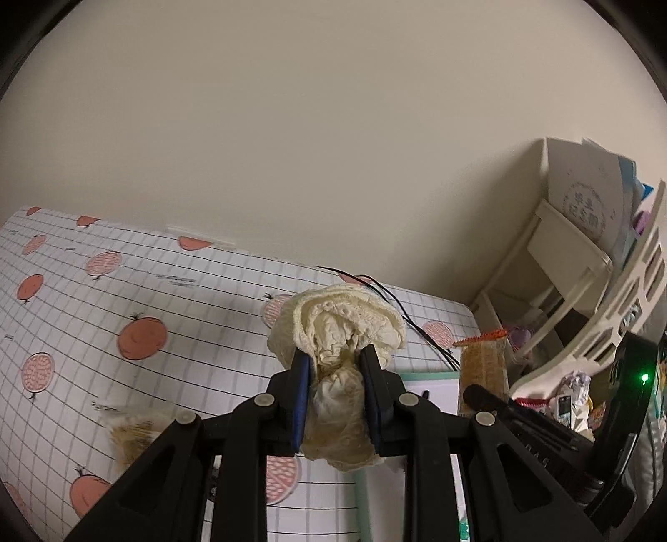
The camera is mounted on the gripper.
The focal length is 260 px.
closer to camera (point (383,397) vs point (254,367))	Point (383,397)
farther item, point (224,101) vs point (209,395)	Point (224,101)
larger camera distance point (141,264) or point (223,189)	Point (223,189)
viewer distance to point (294,74)	28 cm
